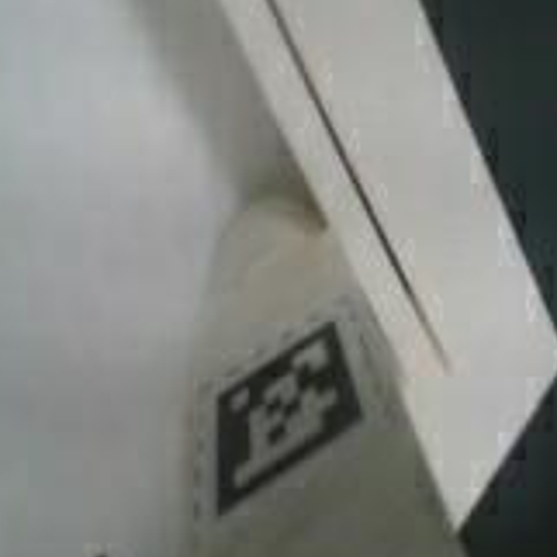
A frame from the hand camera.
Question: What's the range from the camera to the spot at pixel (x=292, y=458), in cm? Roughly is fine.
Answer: Somewhere near 7 cm.

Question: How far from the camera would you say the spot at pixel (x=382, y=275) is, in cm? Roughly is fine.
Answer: Approximately 11 cm.

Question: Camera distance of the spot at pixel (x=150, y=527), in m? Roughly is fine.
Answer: It's roughly 0.15 m from the lens.

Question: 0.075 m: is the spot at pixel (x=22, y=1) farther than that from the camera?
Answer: Yep.

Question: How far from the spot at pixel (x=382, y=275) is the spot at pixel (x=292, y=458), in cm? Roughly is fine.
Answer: Around 5 cm, point to point.

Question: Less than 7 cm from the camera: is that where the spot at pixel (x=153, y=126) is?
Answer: Nope.

